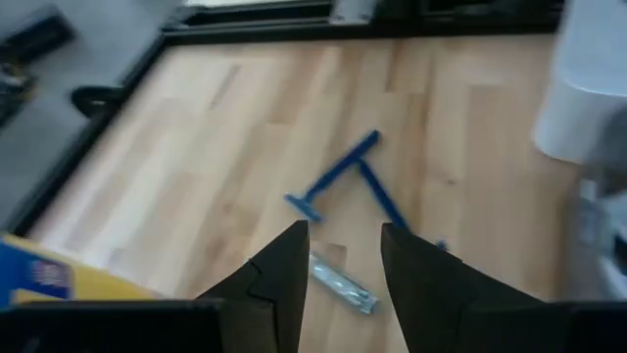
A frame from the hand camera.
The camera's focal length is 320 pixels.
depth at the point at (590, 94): 20 centimetres
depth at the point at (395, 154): 31 centimetres
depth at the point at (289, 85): 39 centimetres
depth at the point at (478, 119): 31 centimetres
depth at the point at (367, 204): 28 centimetres
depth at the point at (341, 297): 24 centimetres
